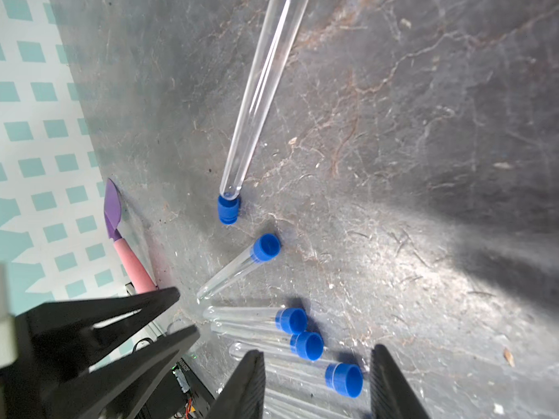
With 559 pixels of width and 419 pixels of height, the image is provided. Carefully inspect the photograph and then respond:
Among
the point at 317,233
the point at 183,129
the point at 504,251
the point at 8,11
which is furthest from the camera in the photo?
the point at 8,11

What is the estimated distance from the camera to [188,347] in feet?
0.681

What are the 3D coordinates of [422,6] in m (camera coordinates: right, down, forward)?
(0.048, -0.063, 0.088)

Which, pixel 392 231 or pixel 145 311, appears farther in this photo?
pixel 145 311

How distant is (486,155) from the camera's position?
84 millimetres

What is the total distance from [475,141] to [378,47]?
49 millimetres

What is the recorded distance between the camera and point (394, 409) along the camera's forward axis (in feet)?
0.205

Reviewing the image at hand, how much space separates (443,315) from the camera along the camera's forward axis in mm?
109

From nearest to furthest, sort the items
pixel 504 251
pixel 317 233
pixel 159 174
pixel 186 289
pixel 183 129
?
pixel 504 251
pixel 317 233
pixel 183 129
pixel 159 174
pixel 186 289

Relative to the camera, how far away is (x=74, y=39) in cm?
43.8

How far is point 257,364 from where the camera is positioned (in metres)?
0.091

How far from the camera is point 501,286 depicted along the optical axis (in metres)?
0.090

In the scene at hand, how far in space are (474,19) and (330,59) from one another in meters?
0.056

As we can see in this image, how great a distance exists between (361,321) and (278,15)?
0.151 meters

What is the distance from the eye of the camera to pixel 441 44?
0.285 ft

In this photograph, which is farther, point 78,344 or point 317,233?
point 78,344

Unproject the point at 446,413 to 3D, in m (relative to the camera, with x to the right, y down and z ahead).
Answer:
(0.078, 0.089, 0.120)

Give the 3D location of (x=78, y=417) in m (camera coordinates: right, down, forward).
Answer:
(-0.103, 0.101, 0.157)

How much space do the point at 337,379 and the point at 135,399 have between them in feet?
0.458

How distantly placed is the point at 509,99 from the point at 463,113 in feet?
0.042

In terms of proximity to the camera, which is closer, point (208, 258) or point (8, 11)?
point (208, 258)

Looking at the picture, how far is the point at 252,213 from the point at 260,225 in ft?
0.034

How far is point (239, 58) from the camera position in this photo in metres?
0.168
